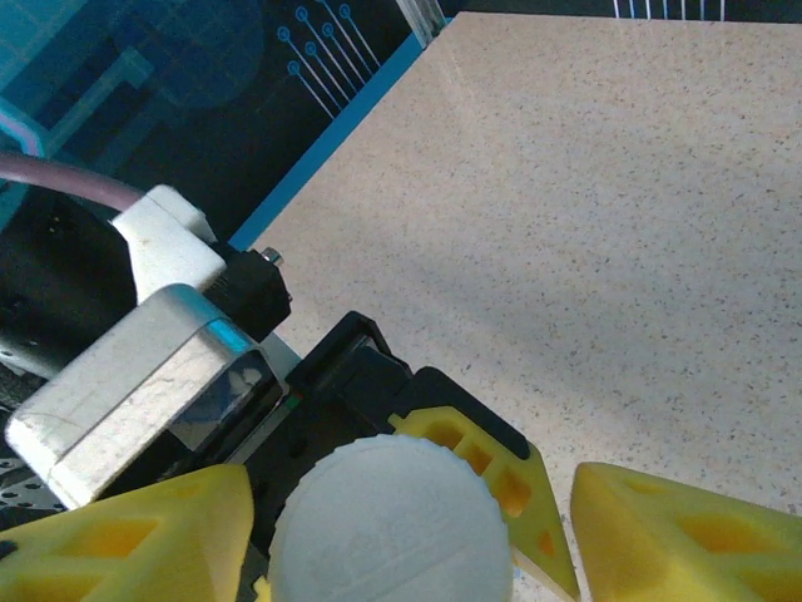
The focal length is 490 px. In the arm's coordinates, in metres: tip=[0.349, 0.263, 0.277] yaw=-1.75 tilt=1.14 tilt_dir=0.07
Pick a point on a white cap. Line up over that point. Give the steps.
White cap: at (391, 521)
Where the gripper would land: (410, 488)
Offset right in the picture ≈ 0.002 m
Offset up in the picture ≈ -0.008 m
Picture right, in the arm's axes = (cos(yaw), sin(yaw)) = (cos(-1.75), sin(-1.75)) = (-0.178, -0.984)
Picture up, in the arm's axes = (-sin(yaw), cos(yaw)) = (0.984, -0.178)
Move = offset right × picture right + offset up × picture up = 0.002 × (-0.178, -0.984) + (-0.008) × (0.984, -0.178) = (-0.008, -0.001) m
Goal = tip + move = (0.349, 0.263) + (-0.008, -0.001) = (0.341, 0.262) m
Length of the move = √((-0.008)² + (-0.001)²) = 0.008 m
Lined up already (within 0.02 m)? 0.008 < 0.02, so yes
